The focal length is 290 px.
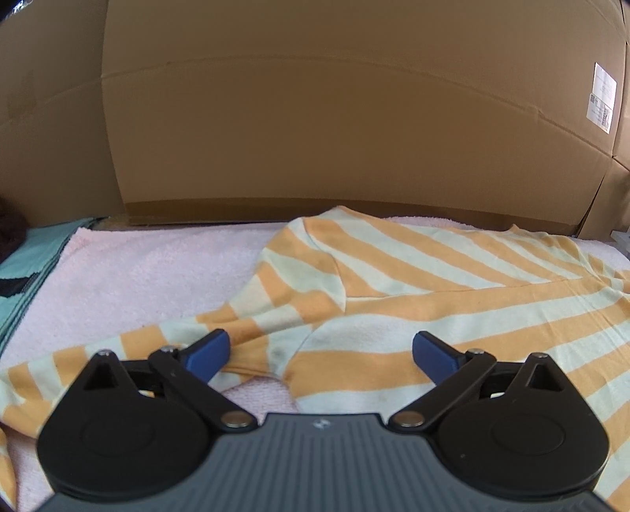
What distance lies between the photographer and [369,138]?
0.837ft

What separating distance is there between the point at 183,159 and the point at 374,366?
0.241m

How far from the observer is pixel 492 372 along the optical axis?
8.3 cm

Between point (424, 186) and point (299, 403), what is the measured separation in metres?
0.250

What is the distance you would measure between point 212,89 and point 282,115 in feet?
0.222

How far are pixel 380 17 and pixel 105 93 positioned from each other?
0.259m

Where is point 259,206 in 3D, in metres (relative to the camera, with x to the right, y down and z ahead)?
(-0.064, -0.056, 0.288)

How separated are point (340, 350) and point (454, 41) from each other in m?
0.279

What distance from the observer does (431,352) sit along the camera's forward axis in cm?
11.8

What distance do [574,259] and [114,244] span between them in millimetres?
513

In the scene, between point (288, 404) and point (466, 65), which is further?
point (466, 65)

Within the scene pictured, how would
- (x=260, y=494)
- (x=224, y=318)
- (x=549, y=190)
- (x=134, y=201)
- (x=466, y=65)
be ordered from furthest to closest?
(x=549, y=190) > (x=134, y=201) > (x=466, y=65) > (x=224, y=318) > (x=260, y=494)

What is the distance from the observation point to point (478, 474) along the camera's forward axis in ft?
0.127

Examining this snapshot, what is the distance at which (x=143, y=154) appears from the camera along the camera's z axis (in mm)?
233

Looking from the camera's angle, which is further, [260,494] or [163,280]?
[163,280]

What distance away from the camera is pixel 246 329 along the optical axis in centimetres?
15.9

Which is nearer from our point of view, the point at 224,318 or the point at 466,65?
the point at 224,318

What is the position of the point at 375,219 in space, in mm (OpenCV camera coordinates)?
(48, -40, 271)

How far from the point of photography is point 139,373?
0.082 metres

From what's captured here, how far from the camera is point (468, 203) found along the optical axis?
31.0cm

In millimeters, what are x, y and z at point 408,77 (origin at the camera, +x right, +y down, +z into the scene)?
(77, -166, 219)

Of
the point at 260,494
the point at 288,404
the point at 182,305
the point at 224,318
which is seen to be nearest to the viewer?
the point at 260,494

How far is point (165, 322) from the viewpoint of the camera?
15.2cm
